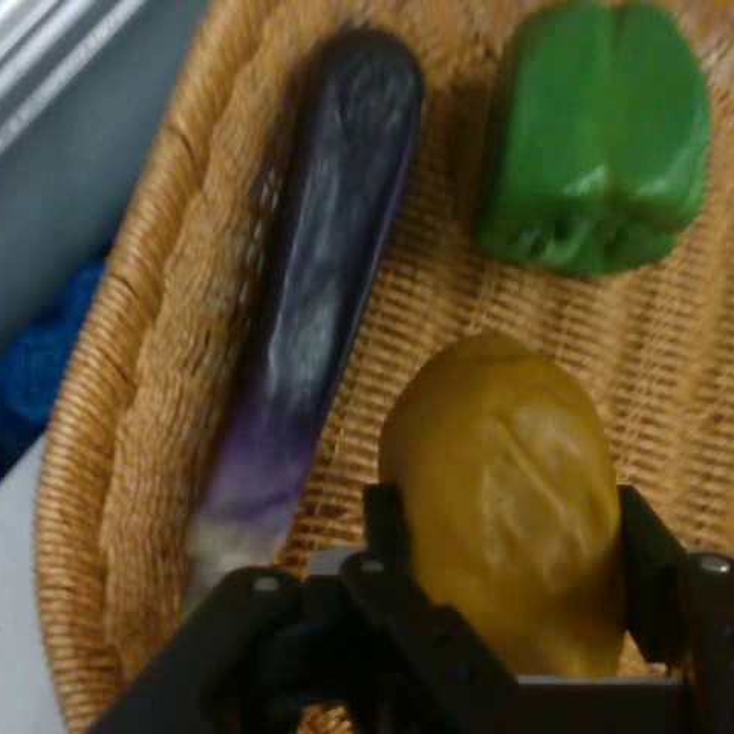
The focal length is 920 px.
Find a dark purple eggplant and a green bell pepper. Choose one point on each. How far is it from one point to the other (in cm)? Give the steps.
Dark purple eggplant: pixel (317, 291), depth ≈ 28.2 cm
Green bell pepper: pixel (600, 138), depth ≈ 27.7 cm
Gap across the image ≈ 9.6 cm
Depth gap = 28.2 − 27.7 = 0.5 cm
Total distance = √(gap across the image² + depth gap²) = √(9.6² + 0.5²) = 9.6 cm
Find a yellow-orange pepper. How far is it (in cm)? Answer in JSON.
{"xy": [514, 497], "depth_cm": 16.3}
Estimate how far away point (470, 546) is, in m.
0.161
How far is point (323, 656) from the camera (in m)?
0.138
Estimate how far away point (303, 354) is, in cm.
27.9
